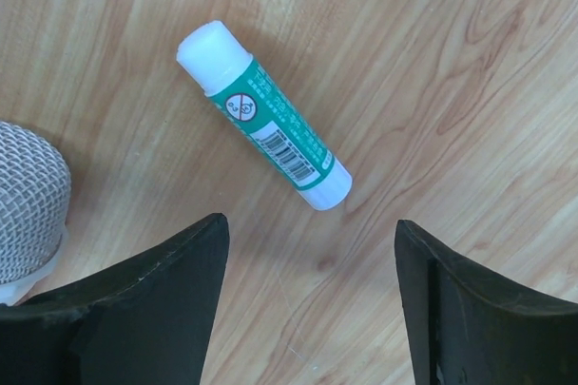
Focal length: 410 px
Give me the side offset to the green-and-white glue stick seen at (236, 83), measured from the fingertips. Use inches. Use a full sentence.

Measured sideways from the fingers, the position of the green-and-white glue stick seen at (236, 83) is 0.8 in to the left.

Is the small white cap seen at (213, 57) within 2 in of the gripper's line of approach? Reply YES or NO.

NO

Along the approach axis, how far is the green-and-white glue stick seen at (236, 83) ahead of the jaws (inches)? Use a full sentence.

To be level with the green-and-white glue stick seen at (236, 83), the gripper must still advance 0.7 in.

